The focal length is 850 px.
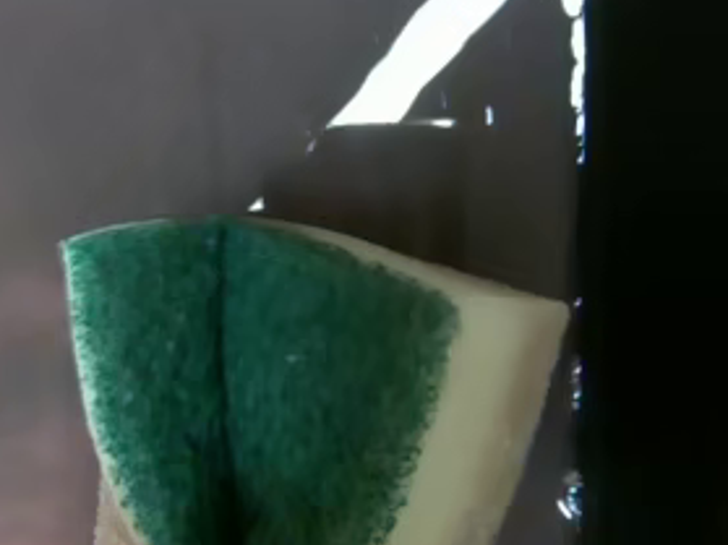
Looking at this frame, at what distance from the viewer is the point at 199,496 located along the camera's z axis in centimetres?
8.9

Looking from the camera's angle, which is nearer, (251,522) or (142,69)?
(251,522)

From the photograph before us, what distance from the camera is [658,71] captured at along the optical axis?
12.5 centimetres

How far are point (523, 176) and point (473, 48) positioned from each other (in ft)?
0.062

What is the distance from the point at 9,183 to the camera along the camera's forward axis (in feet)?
0.407

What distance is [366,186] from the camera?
0.125 m

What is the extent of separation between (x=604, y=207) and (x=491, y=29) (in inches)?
1.15

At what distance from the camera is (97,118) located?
0.123 meters

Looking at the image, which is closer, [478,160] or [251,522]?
[251,522]

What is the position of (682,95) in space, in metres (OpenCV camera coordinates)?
(0.042, -0.024, 0.125)

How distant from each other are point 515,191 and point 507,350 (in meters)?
0.024

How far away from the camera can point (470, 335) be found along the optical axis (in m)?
0.108

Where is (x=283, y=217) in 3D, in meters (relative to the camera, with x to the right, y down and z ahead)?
(-0.012, -0.008, 0.125)

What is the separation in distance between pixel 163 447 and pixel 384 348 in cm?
2.8

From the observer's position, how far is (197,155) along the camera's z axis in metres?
0.124

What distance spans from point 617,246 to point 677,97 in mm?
21

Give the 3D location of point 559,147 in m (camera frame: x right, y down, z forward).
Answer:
(0.026, -0.017, 0.125)

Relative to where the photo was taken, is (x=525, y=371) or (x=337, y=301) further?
(x=525, y=371)

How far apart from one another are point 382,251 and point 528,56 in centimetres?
3.3

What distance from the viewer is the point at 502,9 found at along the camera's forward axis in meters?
0.123

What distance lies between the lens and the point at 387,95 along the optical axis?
12.4 cm
